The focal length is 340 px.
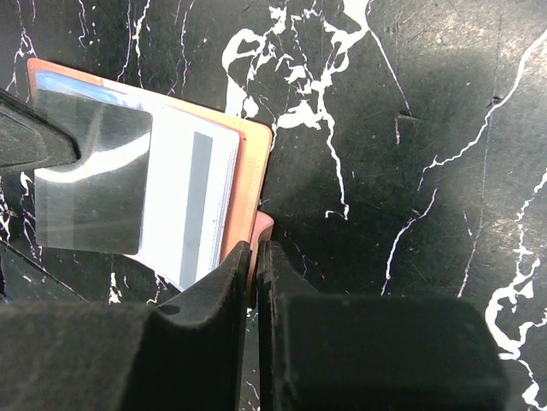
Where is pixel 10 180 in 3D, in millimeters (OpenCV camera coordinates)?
(-200, -22, 252)

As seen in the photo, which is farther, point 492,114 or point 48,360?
point 492,114

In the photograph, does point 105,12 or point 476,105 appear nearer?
point 476,105

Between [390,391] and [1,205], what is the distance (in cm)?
33.6

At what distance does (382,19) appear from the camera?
117 millimetres

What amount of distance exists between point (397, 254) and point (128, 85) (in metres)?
0.156

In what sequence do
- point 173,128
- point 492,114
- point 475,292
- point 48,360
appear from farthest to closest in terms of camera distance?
point 173,128 → point 475,292 → point 492,114 → point 48,360

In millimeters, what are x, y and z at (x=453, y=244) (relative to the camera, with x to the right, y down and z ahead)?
(70, 14, 130)

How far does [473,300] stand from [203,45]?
156 mm

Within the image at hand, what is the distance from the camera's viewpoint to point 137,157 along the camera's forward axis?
170 millimetres

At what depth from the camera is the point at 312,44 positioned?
0.424ft

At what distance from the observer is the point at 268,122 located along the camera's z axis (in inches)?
5.79

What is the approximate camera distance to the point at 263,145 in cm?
14.9

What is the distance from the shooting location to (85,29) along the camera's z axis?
17.5cm

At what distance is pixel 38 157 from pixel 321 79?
13.8 centimetres

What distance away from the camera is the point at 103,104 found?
167 millimetres

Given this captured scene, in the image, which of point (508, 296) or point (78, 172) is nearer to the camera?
point (508, 296)

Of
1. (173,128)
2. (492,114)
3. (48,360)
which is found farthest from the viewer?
(173,128)

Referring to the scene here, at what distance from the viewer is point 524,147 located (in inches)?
4.35

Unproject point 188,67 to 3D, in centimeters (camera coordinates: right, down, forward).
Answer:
(-4.0, -6.6, 15.6)

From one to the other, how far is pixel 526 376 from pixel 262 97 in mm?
157

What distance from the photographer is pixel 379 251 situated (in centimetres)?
14.3
